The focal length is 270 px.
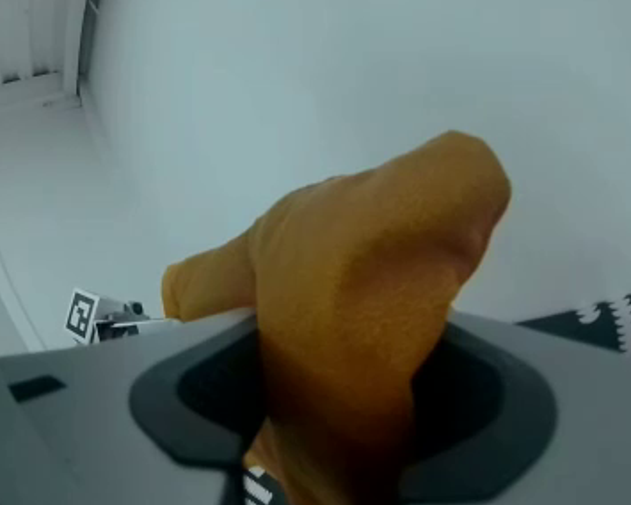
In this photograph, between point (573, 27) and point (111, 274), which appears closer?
point (573, 27)

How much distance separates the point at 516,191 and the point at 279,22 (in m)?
0.595

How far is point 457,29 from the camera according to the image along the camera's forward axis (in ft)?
0.929

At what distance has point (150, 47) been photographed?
0.771 metres

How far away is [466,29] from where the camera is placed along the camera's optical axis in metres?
0.276

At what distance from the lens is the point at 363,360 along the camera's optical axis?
8.3cm

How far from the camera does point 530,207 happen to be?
379 mm

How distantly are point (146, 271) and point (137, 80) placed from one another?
1281 millimetres

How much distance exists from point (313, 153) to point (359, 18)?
309mm

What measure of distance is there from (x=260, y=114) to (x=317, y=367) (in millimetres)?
669

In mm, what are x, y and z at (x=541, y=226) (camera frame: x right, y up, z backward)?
(397, 23, -384)

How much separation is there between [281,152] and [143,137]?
38.17 inches

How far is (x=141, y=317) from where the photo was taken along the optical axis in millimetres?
371

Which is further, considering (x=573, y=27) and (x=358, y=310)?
(x=573, y=27)

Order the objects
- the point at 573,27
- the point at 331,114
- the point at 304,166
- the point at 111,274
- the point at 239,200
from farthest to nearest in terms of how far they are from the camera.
the point at 111,274 > the point at 239,200 > the point at 304,166 > the point at 331,114 > the point at 573,27

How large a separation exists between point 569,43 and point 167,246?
76.00 inches

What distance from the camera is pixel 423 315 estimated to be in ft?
0.261

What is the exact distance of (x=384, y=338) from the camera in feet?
0.265

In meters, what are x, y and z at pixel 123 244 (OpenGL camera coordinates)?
(-1.313, -0.008, -1.691)

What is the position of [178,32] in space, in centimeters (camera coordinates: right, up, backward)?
(-47.8, 67.8, -64.2)

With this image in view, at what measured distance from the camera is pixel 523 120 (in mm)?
309

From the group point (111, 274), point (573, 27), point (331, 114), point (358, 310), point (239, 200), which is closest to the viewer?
point (358, 310)
